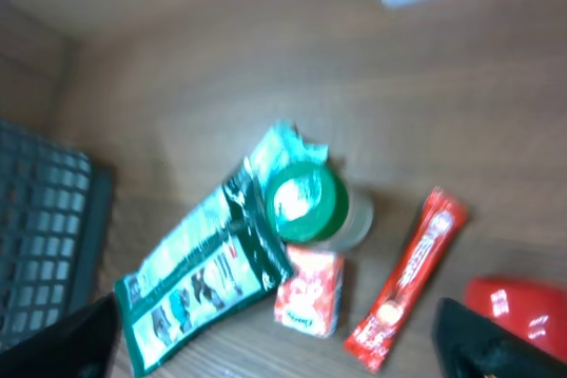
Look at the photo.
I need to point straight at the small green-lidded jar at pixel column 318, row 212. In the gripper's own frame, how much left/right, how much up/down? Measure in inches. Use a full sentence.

The in-plane displacement from the gripper axis to the small green-lidded jar at pixel column 318, row 212 amounts to 1.2 inches to the right and 1.9 inches down.

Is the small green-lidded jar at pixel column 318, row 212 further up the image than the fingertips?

Yes.

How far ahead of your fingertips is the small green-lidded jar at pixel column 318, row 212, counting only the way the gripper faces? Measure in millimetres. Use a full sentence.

The along-axis distance from the fingertips to the small green-lidded jar at pixel column 318, row 212 works out to 150 millimetres.

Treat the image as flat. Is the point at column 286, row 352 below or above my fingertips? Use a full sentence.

In the image, the point at column 286, row 352 is below the fingertips.

